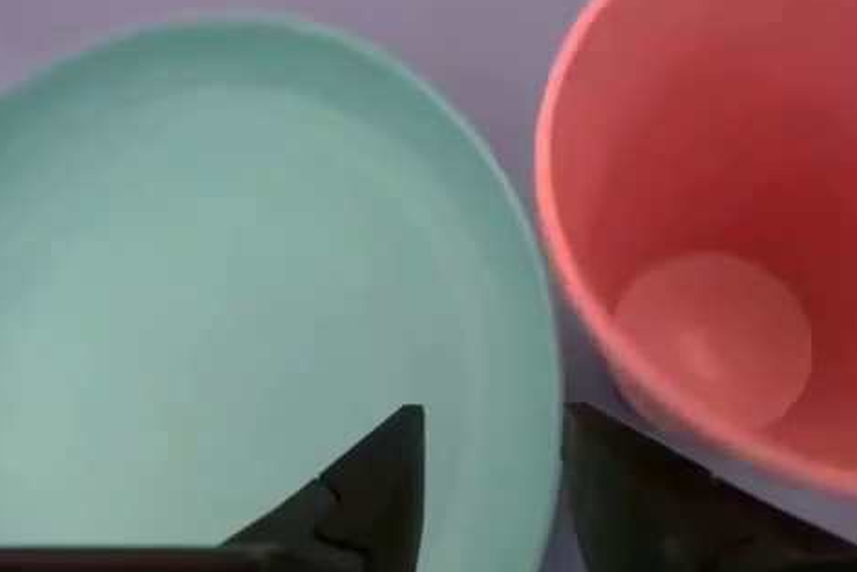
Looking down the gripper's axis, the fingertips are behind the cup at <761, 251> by 56 mm.
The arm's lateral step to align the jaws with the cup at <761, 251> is 75 mm right.
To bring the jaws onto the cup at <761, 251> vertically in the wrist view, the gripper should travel 19 mm up.
